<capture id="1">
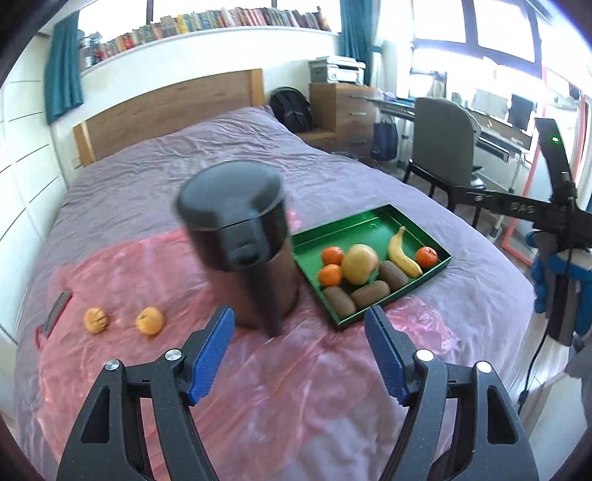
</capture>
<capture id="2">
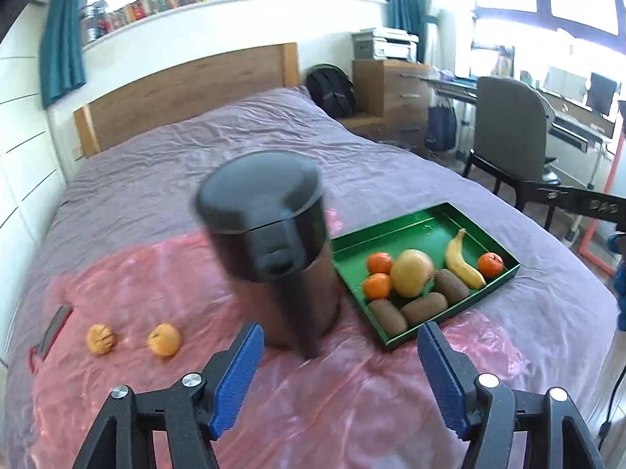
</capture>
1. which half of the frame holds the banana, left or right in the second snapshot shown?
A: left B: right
B
